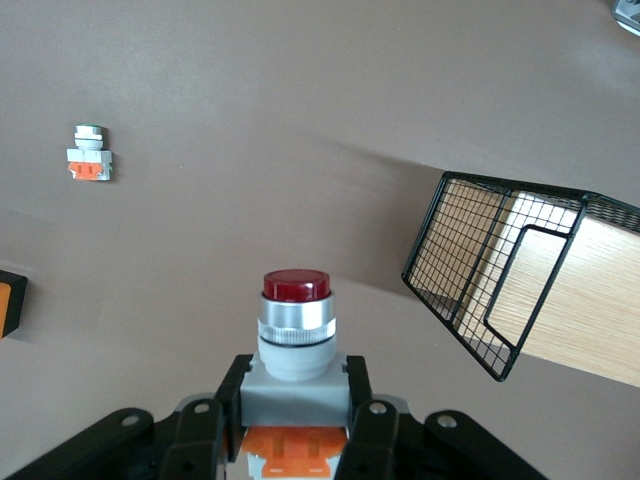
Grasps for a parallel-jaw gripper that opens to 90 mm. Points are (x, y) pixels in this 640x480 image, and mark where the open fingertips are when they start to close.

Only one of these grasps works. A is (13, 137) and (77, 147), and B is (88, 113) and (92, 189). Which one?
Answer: B

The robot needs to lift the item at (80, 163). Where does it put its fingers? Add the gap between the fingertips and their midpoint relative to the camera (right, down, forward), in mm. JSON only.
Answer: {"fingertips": [[63, 154], [121, 149]], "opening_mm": 68, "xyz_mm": [-273, -109, 455]}

